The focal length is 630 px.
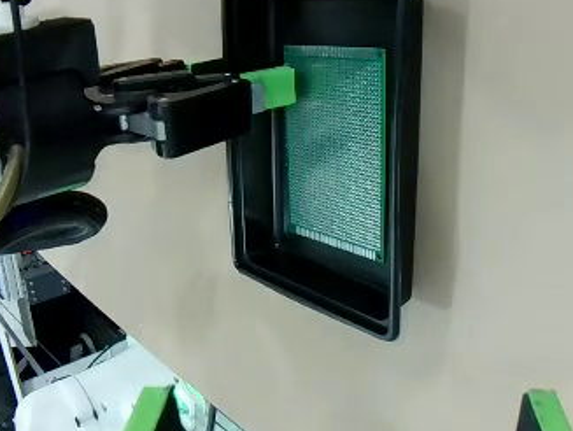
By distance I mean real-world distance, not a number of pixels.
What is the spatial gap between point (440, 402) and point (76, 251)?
551mm

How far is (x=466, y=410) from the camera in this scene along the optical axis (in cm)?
33.1

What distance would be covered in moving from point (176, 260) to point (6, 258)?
1491 mm

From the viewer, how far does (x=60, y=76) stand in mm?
292

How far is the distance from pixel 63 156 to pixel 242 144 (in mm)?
124

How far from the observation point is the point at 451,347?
330mm

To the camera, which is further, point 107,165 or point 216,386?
point 107,165

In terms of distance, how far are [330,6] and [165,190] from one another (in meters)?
0.25

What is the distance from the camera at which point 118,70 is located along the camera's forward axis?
0.35 m

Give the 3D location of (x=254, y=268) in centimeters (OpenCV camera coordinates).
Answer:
(-2.1, 3.4, 40.2)

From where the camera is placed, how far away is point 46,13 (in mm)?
670

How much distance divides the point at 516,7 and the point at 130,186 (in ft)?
1.39

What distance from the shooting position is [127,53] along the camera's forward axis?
0.53 m

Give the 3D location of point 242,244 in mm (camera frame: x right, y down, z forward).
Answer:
(-29, 19, 407)

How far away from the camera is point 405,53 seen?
0.27 metres

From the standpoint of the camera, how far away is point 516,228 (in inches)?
11.07

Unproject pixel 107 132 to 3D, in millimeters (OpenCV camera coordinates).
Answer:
(-91, -42, 307)

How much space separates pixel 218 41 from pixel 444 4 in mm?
191

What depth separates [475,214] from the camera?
0.977 ft

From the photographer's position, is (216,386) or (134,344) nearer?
(216,386)

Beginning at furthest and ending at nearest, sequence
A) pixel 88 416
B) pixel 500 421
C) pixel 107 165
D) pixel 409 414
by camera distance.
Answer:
pixel 88 416 > pixel 107 165 > pixel 409 414 > pixel 500 421

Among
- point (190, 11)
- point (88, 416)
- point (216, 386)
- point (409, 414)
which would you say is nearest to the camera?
point (409, 414)

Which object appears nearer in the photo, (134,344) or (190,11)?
(190,11)
